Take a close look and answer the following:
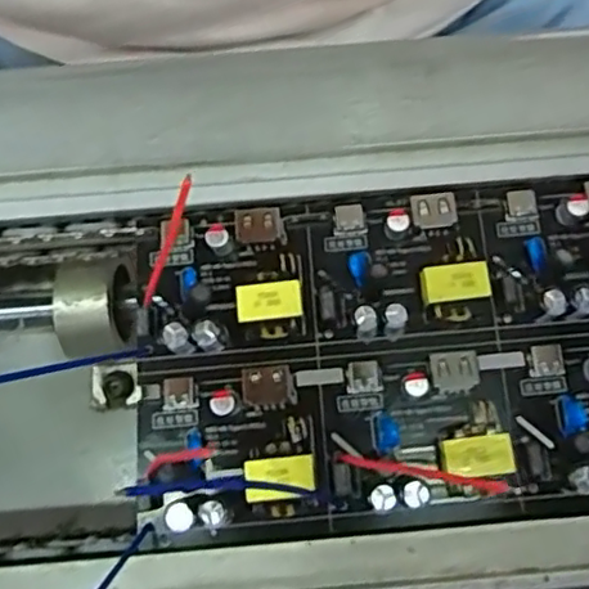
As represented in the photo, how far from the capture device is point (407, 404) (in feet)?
0.696

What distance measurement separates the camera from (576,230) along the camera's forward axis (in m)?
0.219

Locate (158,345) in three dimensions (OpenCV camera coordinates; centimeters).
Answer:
(-3.9, 1.4, 22.1)

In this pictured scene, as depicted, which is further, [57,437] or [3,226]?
[57,437]

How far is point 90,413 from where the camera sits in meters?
0.320

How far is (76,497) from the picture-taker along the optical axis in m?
0.319

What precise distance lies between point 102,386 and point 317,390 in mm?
133

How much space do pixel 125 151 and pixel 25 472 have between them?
165 millimetres

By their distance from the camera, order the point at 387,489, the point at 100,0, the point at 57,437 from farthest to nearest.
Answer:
the point at 57,437 > the point at 100,0 > the point at 387,489

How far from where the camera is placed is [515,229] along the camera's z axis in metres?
0.219

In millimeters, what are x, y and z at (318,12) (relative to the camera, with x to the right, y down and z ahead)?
(10, -121, 308)

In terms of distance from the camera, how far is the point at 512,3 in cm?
35.8

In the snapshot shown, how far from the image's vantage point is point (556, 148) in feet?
0.706

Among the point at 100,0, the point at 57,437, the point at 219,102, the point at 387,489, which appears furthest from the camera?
the point at 57,437

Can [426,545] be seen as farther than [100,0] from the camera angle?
No

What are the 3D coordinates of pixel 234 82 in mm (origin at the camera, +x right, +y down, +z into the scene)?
(-18, -64, 219)

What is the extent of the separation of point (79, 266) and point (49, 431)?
0.080 meters

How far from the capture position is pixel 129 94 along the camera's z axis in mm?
222

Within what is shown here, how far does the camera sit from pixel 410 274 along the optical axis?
0.220 meters

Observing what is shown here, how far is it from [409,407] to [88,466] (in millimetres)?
161

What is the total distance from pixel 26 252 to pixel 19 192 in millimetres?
38

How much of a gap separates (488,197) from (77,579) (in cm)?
15.4
